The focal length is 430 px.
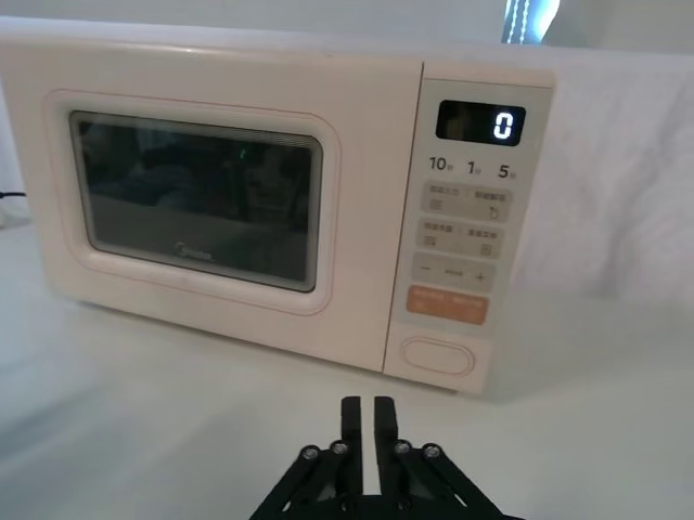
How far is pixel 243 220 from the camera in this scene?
1.136ft

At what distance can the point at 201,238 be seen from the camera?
1.195 feet

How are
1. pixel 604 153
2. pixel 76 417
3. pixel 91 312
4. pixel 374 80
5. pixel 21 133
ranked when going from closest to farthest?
1. pixel 374 80
2. pixel 76 417
3. pixel 21 133
4. pixel 91 312
5. pixel 604 153

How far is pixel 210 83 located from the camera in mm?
302

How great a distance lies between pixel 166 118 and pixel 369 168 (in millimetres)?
161

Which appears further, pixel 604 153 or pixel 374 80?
pixel 604 153

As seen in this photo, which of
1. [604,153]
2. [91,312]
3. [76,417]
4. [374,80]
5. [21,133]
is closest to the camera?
[374,80]

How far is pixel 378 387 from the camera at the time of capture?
359 mm

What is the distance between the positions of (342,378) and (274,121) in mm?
214

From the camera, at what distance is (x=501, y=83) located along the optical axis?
10.07 inches

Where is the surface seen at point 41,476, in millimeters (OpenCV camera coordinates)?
(-186, 131, 259)

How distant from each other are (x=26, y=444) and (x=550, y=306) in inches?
20.84

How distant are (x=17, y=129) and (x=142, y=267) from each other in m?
0.153

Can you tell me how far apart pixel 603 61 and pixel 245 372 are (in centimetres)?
55.7

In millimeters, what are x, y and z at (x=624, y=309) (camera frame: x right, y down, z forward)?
(351, 59, 535)

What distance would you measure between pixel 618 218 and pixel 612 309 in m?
0.137

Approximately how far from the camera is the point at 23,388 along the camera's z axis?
0.324 meters

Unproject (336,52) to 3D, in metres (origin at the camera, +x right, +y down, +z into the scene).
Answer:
(-0.006, -0.137, 0.278)

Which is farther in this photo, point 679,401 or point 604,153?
point 604,153

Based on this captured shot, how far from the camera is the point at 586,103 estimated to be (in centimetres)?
54.5

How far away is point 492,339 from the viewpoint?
31.8cm

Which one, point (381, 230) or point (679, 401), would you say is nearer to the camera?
point (381, 230)

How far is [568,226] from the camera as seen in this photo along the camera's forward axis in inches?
23.80
